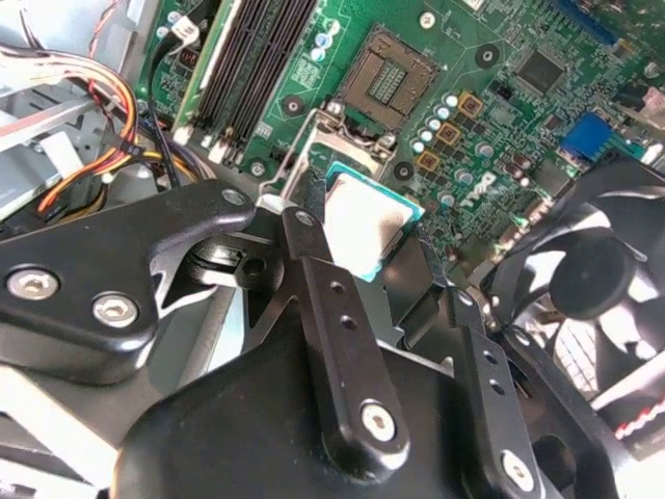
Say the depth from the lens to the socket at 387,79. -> 0.220 m
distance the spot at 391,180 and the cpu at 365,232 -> 0.109 m
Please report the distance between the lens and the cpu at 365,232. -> 0.151 m
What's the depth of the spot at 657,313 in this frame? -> 0.140 m
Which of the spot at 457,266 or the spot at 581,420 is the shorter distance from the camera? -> The spot at 581,420
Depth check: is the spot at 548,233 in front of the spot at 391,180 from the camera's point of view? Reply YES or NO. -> YES
